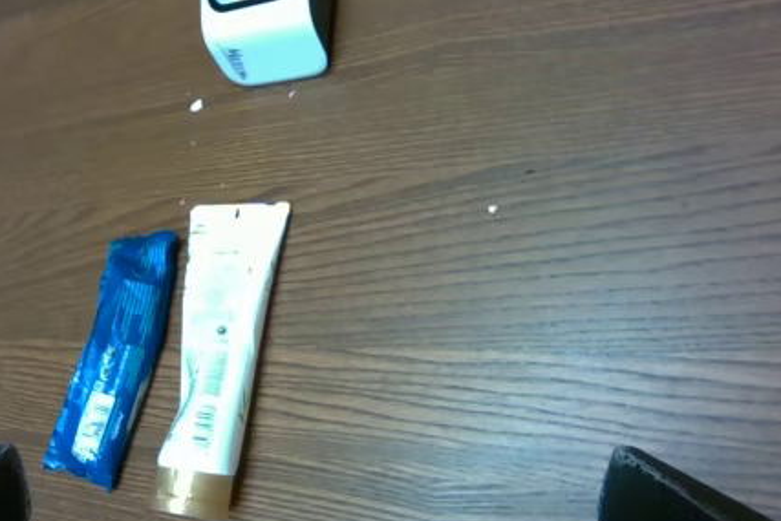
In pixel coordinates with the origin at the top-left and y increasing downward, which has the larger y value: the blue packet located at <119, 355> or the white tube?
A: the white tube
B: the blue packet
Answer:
B: the blue packet
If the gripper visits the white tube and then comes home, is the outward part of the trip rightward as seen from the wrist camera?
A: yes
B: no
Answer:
B: no
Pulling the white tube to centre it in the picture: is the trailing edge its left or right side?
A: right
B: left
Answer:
B: left
